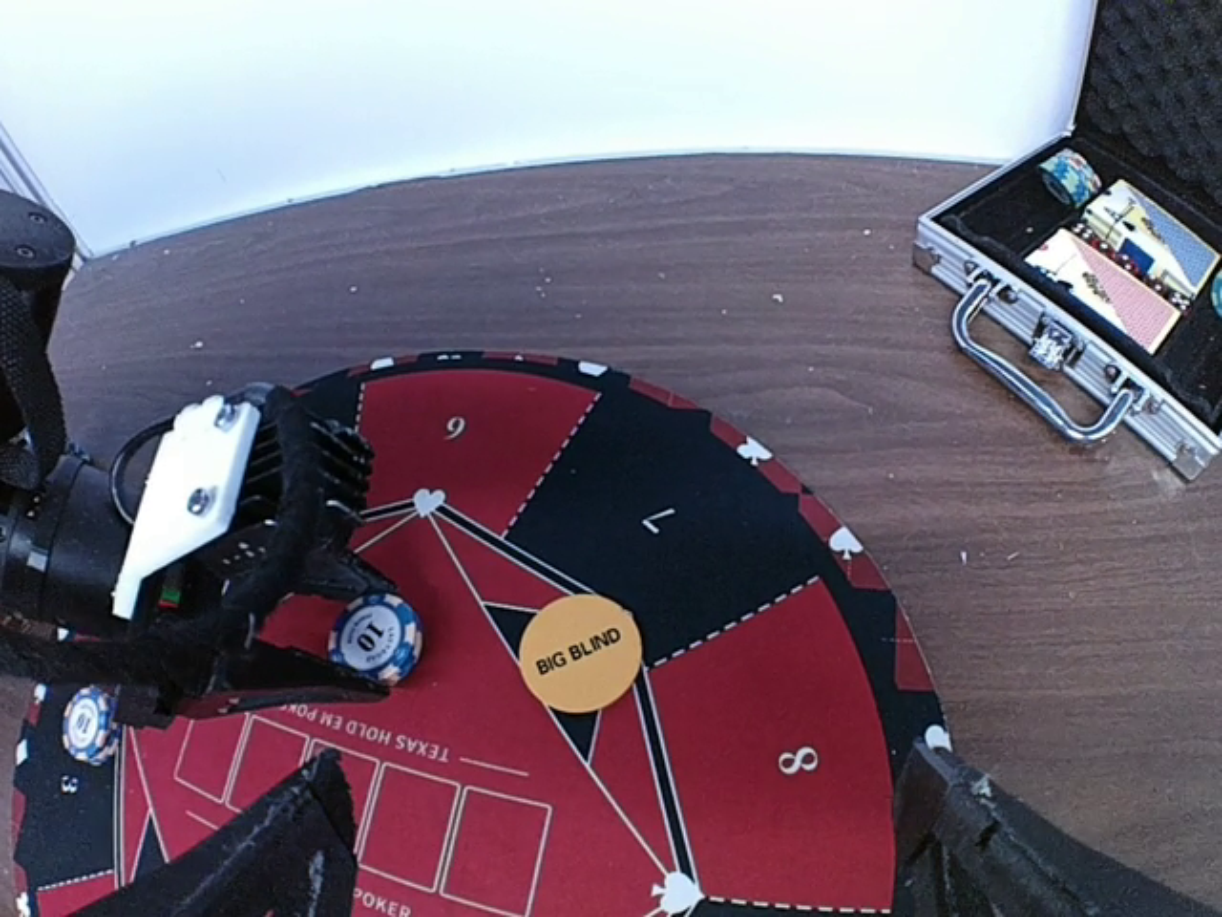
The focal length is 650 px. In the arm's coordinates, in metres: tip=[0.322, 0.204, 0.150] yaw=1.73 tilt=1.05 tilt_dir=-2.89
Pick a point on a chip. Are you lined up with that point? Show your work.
Chip: pixel (375, 639)
Spot straight below the gripper: (694, 832)
Offset right in the image ≈ -0.119 m
Offset up in the image ≈ 0.070 m
Image right, in the arm's axes = (cos(yaw), sin(yaw)) = (cos(1.73), sin(1.73)) = (-0.159, 0.987)
Image up, in the arm's axes = (-sin(yaw), cos(yaw)) = (-0.987, -0.159)
Move = offset right × image right + offset up × image up = -0.119 × (-0.159, 0.987) + 0.070 × (-0.987, -0.159) = (-0.050, -0.129) m
New position = tip + move = (0.322, 0.204) + (-0.050, -0.129) = (0.272, 0.075) m
Distance to move = √((-0.050)² + (-0.129)²) = 0.138 m
Lined up (within 0.02 m)? 0.138 ≥ 0.02, so no
